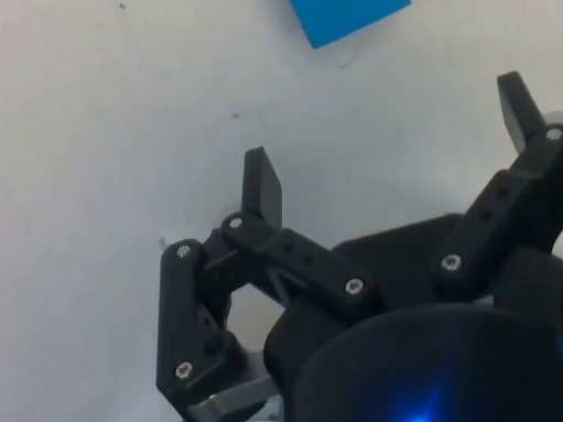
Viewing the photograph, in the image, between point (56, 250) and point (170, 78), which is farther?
point (56, 250)

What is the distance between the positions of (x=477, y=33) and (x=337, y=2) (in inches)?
4.00

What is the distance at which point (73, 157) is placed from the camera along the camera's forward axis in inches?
16.09

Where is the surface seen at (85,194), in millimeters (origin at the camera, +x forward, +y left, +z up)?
(424, 122, 10)

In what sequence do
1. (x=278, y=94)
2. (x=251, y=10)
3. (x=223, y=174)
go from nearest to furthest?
(x=251, y=10) < (x=278, y=94) < (x=223, y=174)

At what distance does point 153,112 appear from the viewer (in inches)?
15.41

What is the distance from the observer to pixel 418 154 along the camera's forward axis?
0.408 m

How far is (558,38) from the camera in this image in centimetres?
36.7

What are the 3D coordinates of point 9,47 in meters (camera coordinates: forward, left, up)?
(0.369, 0.146, 0.087)

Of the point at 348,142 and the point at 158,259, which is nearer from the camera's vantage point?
the point at 348,142

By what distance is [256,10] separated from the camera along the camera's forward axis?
0.357 m

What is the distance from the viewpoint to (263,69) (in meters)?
0.376

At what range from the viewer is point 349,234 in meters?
0.443

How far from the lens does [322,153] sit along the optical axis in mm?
408

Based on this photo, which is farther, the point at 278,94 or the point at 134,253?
the point at 134,253

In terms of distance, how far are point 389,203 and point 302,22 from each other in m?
0.156

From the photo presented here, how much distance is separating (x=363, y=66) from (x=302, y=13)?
7.7 cm

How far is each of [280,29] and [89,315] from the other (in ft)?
0.824

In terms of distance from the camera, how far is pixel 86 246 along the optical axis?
0.447 metres

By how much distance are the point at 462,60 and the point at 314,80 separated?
0.083 meters

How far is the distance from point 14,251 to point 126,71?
15.6 centimetres

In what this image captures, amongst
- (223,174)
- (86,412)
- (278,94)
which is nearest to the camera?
(278,94)

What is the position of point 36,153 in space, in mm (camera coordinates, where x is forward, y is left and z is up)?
(407, 145, 34)
